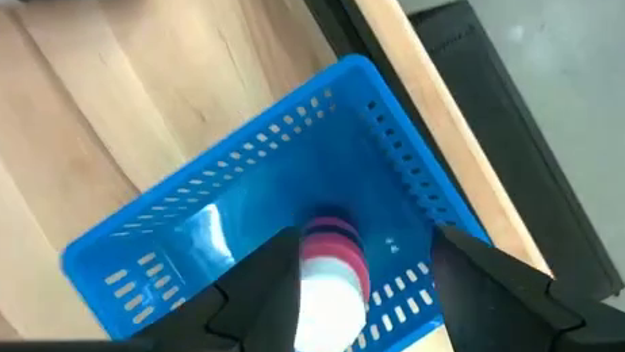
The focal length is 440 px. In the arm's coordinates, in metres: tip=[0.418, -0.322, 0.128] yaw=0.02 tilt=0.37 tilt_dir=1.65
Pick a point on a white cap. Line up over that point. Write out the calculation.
White cap: pixel (332, 318)
Going straight down, the gripper lands at: (359, 212)
Error right in the picture ~ -0.012 m
Error up in the picture ~ -0.026 m
Picture right, in the arm's axes = (cos(yaw), sin(yaw)) = (cos(0.02), sin(0.02)) = (1.000, 0.020)
Picture up, in the arm's axes = (-sin(yaw), cos(yaw)) = (-0.020, 1.000)
Move = error right * picture right + error up * picture up = -0.012 * (1.000, 0.020) + (-0.026) * (-0.020, 1.000) = (-0.011, -0.026) m
New position = tip + move = (0.418, -0.322) + (-0.011, -0.026) = (0.407, -0.348) m
Length of the move = sqrt((-0.011)**2 + (-0.026)**2) = 0.028 m
Lined up already (within 0.02 m)? 0.028 >= 0.02, so no
